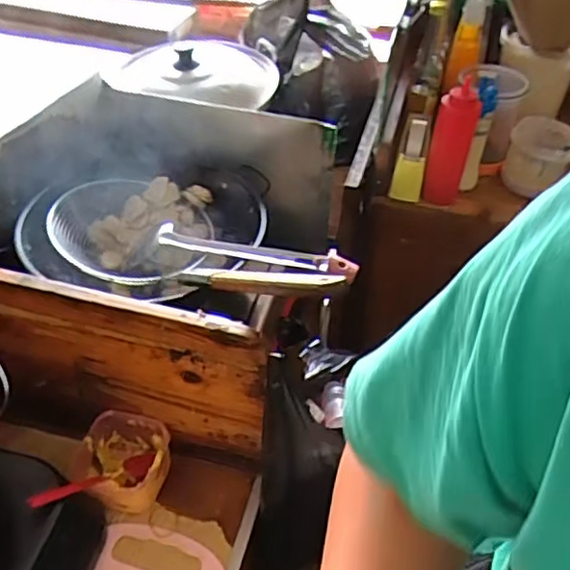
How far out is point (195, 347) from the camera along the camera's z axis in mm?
677

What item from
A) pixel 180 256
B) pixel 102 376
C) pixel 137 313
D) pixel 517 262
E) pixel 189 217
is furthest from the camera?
pixel 189 217

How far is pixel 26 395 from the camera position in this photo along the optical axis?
83.0cm

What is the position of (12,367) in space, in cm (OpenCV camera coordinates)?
(-34.1, 10.3, 80.5)

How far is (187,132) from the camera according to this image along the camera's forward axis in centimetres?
105.7

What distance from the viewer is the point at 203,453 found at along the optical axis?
0.826 metres

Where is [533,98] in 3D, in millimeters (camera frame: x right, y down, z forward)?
(455, -341, 1143)

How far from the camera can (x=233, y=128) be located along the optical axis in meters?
1.007

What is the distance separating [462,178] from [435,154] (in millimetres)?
98

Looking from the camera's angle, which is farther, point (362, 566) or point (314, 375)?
point (314, 375)

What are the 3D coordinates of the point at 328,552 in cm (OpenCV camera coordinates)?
(2.6, 16.0, 38.2)

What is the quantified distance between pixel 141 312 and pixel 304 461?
0.272 meters

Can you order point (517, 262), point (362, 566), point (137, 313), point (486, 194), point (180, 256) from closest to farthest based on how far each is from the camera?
point (517, 262) → point (362, 566) → point (137, 313) → point (180, 256) → point (486, 194)

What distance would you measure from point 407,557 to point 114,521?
20.24 inches

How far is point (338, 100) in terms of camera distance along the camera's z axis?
1.258 metres

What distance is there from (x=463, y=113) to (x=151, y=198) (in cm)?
52.5

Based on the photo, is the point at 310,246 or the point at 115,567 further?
the point at 310,246

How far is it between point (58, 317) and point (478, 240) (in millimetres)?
797

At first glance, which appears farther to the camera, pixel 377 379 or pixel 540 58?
pixel 540 58

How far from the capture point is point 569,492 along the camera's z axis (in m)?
0.223

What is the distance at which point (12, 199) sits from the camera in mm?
873

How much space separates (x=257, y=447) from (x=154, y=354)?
17.8 cm

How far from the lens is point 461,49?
1.176 meters
